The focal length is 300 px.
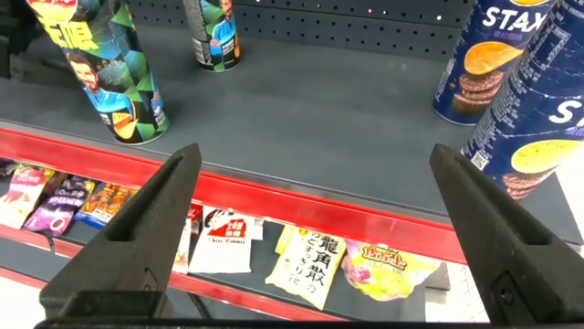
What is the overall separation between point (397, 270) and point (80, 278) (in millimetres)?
562

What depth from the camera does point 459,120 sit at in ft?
1.180

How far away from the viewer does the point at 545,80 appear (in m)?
0.185

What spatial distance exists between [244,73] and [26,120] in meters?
0.280

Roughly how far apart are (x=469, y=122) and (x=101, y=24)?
0.389 metres

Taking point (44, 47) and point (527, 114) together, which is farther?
point (44, 47)

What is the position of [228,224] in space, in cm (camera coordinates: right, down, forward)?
(-14.1, 13.6, 68.1)

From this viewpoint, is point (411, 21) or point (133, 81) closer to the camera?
point (133, 81)

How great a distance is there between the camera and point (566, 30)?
169 millimetres

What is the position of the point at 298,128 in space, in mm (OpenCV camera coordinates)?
(9, -43, 360)

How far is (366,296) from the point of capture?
62.2 centimetres

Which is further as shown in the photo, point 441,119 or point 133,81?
point 441,119

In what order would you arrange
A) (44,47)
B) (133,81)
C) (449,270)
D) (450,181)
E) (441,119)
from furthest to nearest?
(449,270) → (44,47) → (441,119) → (133,81) → (450,181)

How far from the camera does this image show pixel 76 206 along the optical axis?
2.450ft

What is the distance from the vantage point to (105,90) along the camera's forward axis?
278mm

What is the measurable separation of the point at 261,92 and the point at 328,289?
16.78 inches

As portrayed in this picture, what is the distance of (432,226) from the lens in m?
0.283

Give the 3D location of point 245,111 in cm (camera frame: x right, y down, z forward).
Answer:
(-5.9, -6.6, 38.2)

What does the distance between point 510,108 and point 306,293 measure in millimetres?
516

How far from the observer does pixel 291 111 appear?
0.382 m

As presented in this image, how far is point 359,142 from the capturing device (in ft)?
1.129

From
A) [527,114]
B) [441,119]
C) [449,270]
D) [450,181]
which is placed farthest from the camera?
[449,270]

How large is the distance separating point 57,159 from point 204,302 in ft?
2.471
